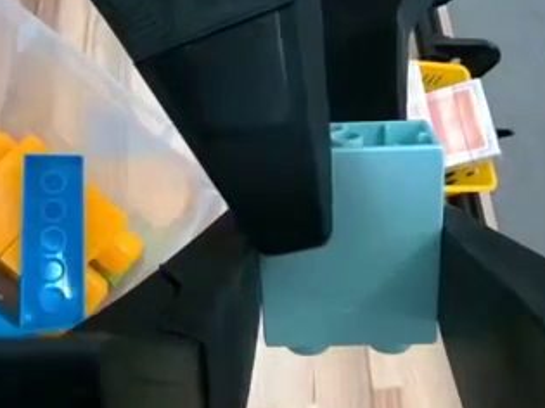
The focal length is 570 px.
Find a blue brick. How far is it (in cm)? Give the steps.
Location: (350, 291)
Edge pixels: (352, 123), (352, 343)
Apparent span = 343 - 123 = 220 px
Actual span: about 3.8 cm
Depth = focal length * actual span / apparent span = 570 * 3.8 / 220 = 9.8 cm
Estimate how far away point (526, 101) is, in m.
1.796
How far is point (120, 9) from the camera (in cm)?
8.5
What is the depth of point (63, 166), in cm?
32.4
